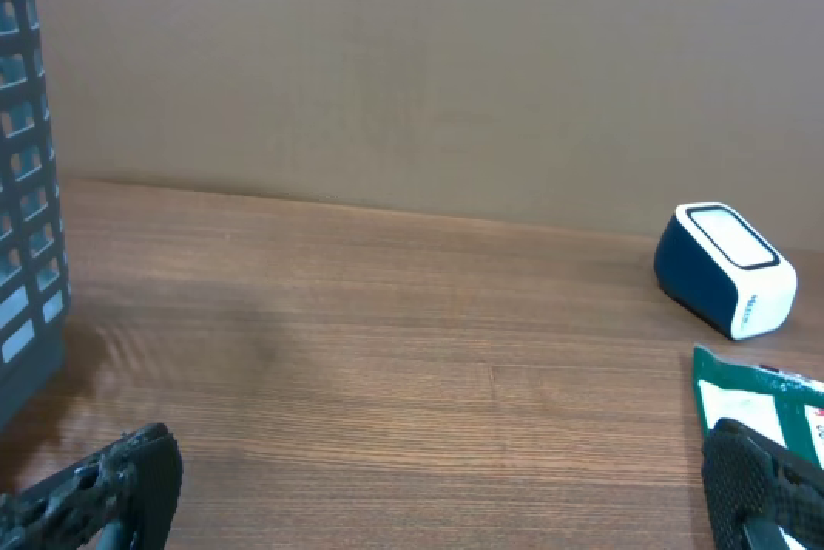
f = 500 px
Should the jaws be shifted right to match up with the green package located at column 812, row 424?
Yep.
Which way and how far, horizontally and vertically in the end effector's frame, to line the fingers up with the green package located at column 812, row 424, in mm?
262 right, 179 down
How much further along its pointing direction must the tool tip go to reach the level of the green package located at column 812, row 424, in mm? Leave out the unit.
199
